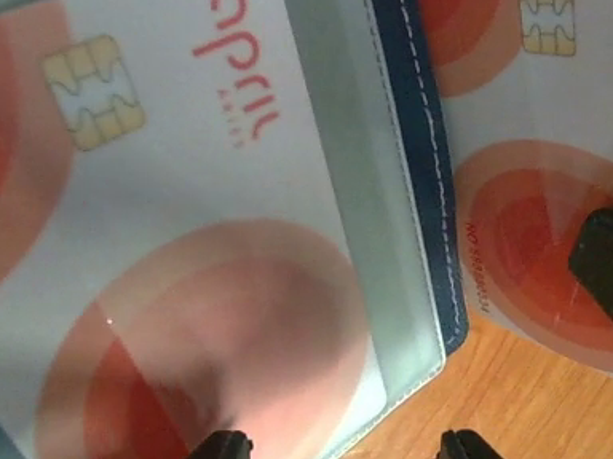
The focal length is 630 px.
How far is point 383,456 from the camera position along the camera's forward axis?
0.14 metres

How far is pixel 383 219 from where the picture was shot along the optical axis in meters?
0.10

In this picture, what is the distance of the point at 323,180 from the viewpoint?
94 mm

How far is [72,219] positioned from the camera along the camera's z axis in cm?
7.5

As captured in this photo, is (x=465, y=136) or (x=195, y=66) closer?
(x=195, y=66)

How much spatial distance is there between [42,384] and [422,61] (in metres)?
0.07

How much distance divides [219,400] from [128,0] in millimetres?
57

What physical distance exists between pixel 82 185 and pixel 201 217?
0.053 ft

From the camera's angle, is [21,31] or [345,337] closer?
[21,31]

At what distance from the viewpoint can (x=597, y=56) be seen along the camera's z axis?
0.09 meters

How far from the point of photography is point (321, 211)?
0.312 ft

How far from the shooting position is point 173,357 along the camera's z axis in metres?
0.09

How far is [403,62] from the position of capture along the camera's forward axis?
0.10m

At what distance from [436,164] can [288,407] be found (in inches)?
1.97

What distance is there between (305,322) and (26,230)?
0.147 feet

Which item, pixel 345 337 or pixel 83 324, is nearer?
pixel 83 324

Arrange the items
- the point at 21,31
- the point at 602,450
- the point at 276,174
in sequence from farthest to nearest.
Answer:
the point at 602,450
the point at 276,174
the point at 21,31

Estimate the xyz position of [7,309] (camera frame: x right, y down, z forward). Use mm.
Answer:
(-35, 9, 74)

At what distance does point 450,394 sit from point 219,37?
0.365 feet

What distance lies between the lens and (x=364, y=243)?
103 mm

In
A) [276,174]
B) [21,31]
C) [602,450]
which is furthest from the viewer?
[602,450]

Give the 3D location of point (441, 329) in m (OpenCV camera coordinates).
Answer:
(0.028, 0.020, 0.126)

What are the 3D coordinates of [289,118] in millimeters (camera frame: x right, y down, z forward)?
(-2, -15, 87)
